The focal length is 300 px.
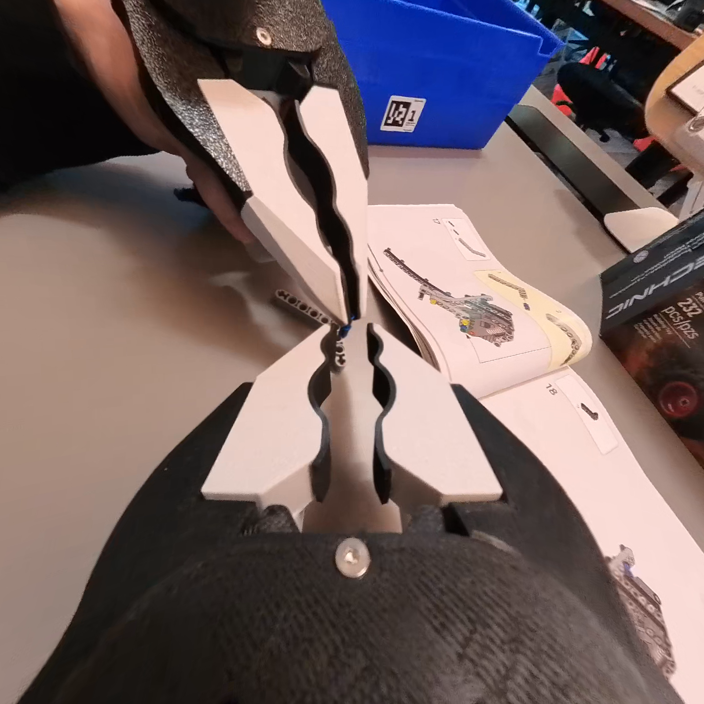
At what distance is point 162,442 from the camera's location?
0.456 ft

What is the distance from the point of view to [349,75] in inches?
5.45

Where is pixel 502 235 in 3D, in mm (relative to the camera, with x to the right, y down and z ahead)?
(148, -115, 291)

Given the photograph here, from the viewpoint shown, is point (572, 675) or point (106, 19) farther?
point (106, 19)

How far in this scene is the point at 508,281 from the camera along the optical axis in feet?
0.80

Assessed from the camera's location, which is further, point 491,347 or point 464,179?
point 464,179

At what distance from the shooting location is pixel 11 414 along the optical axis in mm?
130

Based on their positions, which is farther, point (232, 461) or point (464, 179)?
point (464, 179)

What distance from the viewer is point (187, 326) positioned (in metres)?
0.17

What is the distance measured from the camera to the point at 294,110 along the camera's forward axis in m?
0.12

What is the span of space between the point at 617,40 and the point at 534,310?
6.543 ft

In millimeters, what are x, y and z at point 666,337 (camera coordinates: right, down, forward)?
(231, -11, 217)

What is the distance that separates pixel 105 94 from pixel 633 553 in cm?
36.5

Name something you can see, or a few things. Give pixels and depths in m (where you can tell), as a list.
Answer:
- grey holed beam (301, 308): 0.190 m
- pin (345, 330)

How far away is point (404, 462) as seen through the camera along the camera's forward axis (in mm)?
70

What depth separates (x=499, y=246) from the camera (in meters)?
0.28

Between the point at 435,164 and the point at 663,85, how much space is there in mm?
209

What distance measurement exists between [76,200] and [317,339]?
20.0cm
